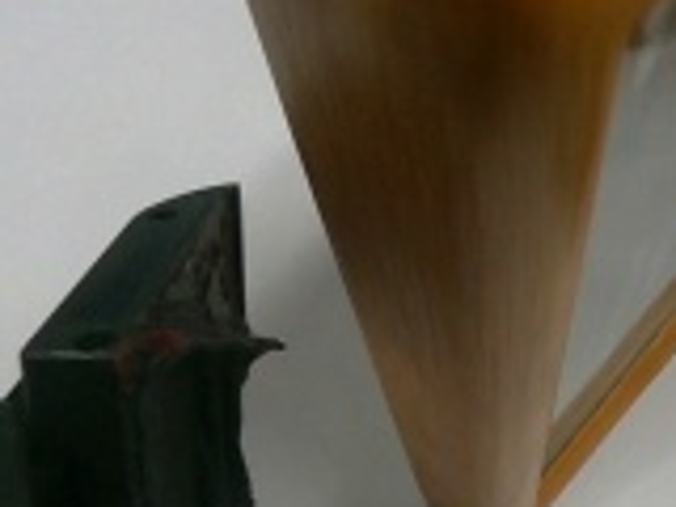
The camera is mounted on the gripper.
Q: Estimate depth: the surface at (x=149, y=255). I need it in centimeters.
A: about 8.9 centimetres
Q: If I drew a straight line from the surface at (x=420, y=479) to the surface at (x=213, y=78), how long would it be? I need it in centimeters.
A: about 14.5 centimetres
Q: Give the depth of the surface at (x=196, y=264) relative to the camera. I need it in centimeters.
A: about 9.0 centimetres
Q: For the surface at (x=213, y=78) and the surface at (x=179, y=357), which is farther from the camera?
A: the surface at (x=213, y=78)
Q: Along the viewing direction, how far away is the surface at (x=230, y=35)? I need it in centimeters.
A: about 29.2 centimetres
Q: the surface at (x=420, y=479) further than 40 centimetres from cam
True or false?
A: false
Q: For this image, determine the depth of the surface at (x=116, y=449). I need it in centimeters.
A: about 7.3 centimetres
